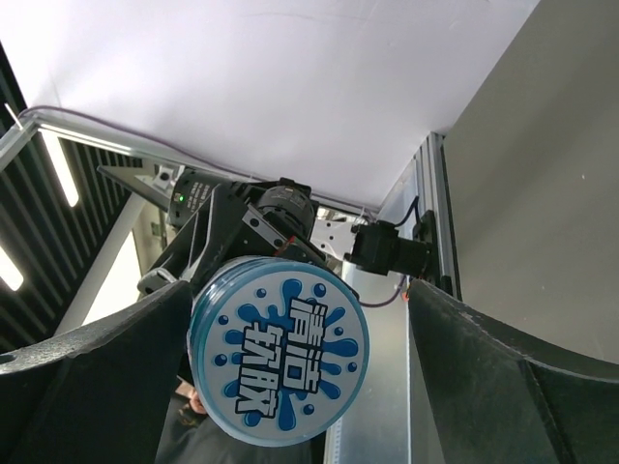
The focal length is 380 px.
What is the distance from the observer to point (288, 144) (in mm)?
908

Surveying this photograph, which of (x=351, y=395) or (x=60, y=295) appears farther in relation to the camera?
(x=60, y=295)

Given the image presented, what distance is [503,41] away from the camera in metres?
0.650

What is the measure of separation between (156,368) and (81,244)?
4.421m

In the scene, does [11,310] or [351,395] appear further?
[11,310]

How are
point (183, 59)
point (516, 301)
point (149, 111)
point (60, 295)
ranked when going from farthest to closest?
point (60, 295)
point (149, 111)
point (183, 59)
point (516, 301)

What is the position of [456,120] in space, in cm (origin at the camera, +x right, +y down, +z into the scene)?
(30.8, -24.1, 79.1)

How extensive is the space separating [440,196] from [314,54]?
0.359 metres

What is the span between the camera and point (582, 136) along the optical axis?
395mm

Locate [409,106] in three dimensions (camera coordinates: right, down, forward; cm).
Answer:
(20.7, -26.6, 78.1)

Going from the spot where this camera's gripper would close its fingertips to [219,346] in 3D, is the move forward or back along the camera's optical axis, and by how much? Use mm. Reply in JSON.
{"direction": "back", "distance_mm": 25}

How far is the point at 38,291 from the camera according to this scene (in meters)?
3.463

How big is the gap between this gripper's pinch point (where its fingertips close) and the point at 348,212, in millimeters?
882

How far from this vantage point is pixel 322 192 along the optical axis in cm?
102.3

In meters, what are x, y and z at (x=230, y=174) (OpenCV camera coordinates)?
(-0.206, -0.159, 0.990)

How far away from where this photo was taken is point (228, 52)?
74.2cm

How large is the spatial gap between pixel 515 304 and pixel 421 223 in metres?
0.295

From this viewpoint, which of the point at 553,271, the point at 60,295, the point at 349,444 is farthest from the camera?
the point at 60,295

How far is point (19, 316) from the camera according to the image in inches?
131.16

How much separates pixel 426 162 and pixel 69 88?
2.711 feet

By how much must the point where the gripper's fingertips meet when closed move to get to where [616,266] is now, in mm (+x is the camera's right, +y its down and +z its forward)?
(267, 7, 172)

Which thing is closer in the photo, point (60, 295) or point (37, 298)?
point (37, 298)

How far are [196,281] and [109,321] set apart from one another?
0.065 meters

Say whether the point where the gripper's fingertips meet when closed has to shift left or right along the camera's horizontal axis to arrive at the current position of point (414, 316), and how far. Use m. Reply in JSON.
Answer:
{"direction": "right", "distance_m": 0.042}

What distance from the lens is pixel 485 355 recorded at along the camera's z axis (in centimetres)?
8.5

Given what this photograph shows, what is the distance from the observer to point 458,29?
646 millimetres

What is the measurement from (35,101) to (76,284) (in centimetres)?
364.4
